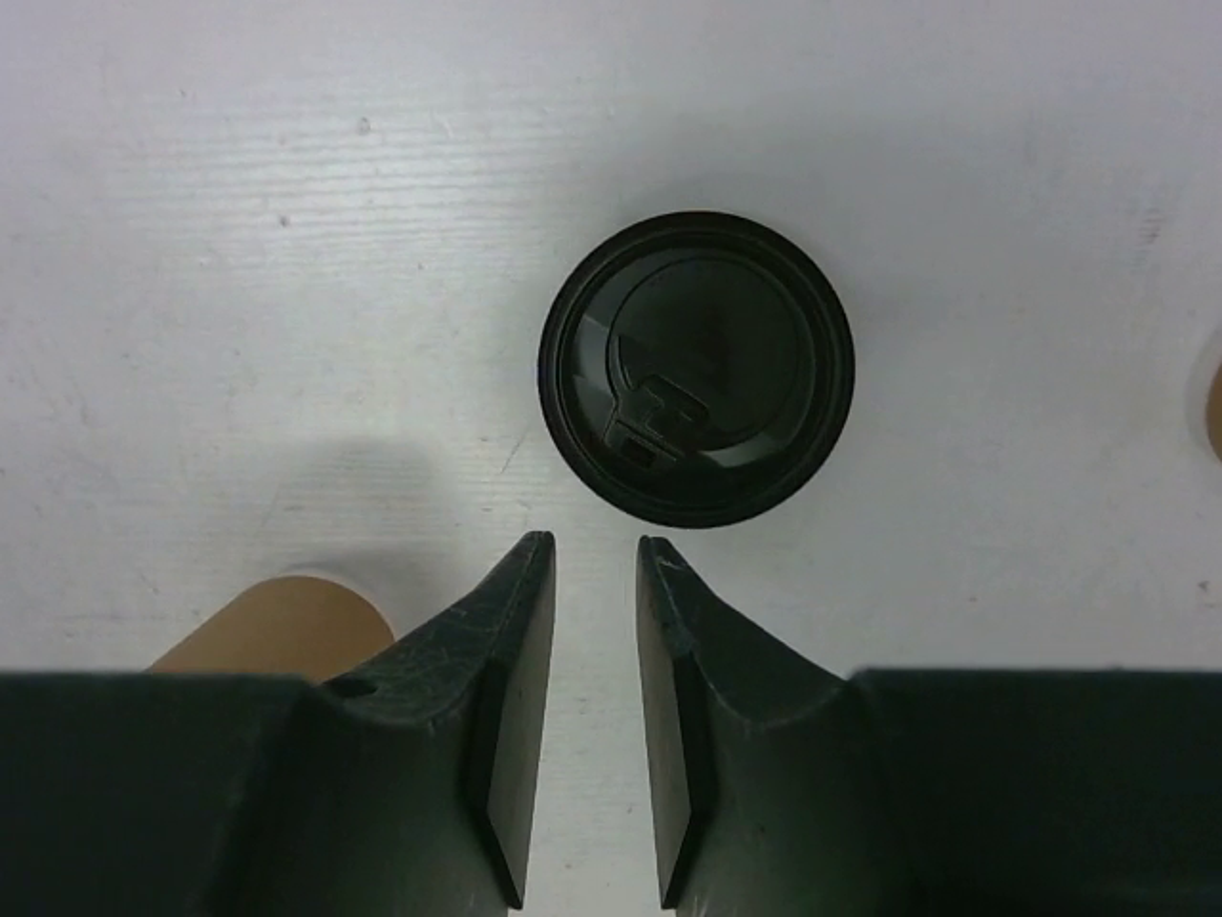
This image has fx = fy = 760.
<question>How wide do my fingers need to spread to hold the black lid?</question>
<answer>3.7 inches.</answer>
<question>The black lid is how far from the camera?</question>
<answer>9.1 inches.</answer>
